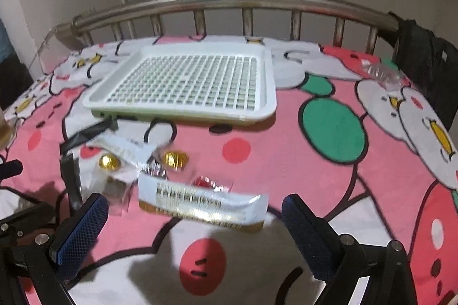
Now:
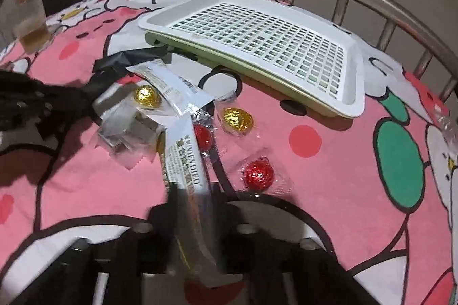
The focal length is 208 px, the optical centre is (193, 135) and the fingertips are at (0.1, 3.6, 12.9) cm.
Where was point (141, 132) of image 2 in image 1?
[113, 191]
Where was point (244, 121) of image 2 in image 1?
[178, 158]
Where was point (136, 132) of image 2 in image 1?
[109, 192]
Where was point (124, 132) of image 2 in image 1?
[102, 193]
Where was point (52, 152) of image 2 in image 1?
[53, 225]
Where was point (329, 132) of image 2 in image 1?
[255, 135]
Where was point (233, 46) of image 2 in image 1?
[161, 99]
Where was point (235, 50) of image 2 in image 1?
[162, 103]
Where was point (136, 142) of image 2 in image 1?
[111, 199]
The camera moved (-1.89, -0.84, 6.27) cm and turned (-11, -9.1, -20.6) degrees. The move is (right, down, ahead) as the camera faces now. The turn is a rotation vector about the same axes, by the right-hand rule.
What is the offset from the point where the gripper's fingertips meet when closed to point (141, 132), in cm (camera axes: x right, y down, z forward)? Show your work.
Same point in image 1: (113, 191)
Lens distortion: small
With the camera's turn undone = (113, 191) rotated by (11, 9.1, 20.6) degrees = (143, 125)
Parallax in y = 125 - 132 = -7 px, too small to triangulate
Depth by eye ≈ 16.5 cm
Right of the camera = (x - centre x) * depth / focal length = (141 - 193) * 16.5 / 208 = -4.1 cm
Down from the camera = (y - centre y) * depth / focal length = (132 - 135) * 16.5 / 208 = -0.2 cm
From the fingertips = (right, down, depth) - fingertips = (-4.1, -0.2, 16.5) - (0.1, 3.6, 12.9) = (-4.2, -3.8, 3.6) cm
If I closed now, would that point be between the fingertips? no
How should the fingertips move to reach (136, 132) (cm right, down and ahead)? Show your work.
Same point in image 1: (109, 192)
Lens distortion: small
With the camera's turn undone = (109, 192) rotated by (11, 9.1, 20.6) degrees = (140, 125)
Parallax in y = 125 - 132 = -7 px, too small to triangulate
Depth by eye ≈ 16.3 cm
Right of the camera = (x - centre x) * depth / focal length = (136 - 193) * 16.3 / 208 = -4.5 cm
Down from the camera = (y - centre y) * depth / focal length = (132 - 135) * 16.3 / 208 = -0.2 cm
From the fingertips = (right, down, depth) - fingertips = (-4.5, -0.2, 16.3) - (0.1, 3.6, 12.9) = (-4.6, -3.8, 3.4) cm
If I closed now, would that point be between the fingertips? no
